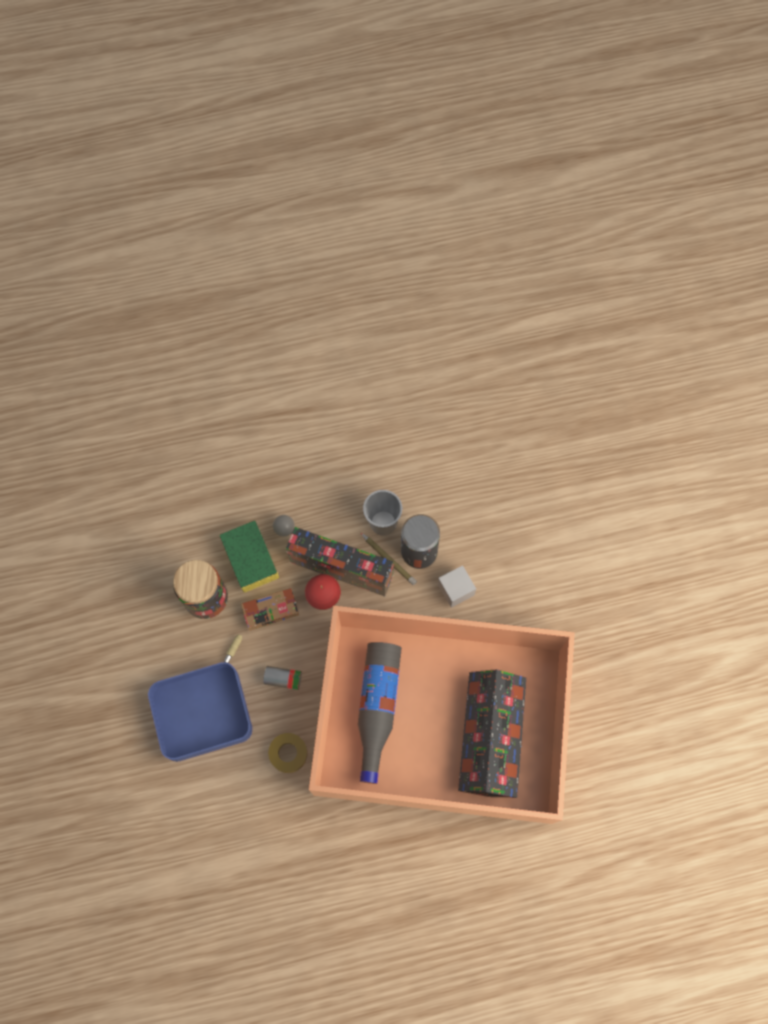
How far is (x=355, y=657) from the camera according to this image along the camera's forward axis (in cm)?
196.3

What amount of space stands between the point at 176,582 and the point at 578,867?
2.673ft

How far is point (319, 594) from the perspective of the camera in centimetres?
194.4

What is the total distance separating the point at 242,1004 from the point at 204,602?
0.64 meters

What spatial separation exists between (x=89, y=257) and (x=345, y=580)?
33.00 inches

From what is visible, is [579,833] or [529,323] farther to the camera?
[529,323]

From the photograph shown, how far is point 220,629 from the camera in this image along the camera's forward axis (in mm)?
1984

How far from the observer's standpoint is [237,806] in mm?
1889

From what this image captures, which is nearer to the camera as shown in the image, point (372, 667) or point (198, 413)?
point (372, 667)

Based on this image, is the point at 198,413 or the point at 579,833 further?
the point at 198,413

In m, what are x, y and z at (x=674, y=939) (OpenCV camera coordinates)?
(0.468, 0.689, 1.818)

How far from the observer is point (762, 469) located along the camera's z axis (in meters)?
2.07

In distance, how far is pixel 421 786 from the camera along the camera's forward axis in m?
1.89

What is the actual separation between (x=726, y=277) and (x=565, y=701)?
92.9 centimetres

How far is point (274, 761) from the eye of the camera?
1893 millimetres

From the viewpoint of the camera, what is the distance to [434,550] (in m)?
1.94

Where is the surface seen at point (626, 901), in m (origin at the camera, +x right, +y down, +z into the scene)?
(0.395, 0.635, 1.836)
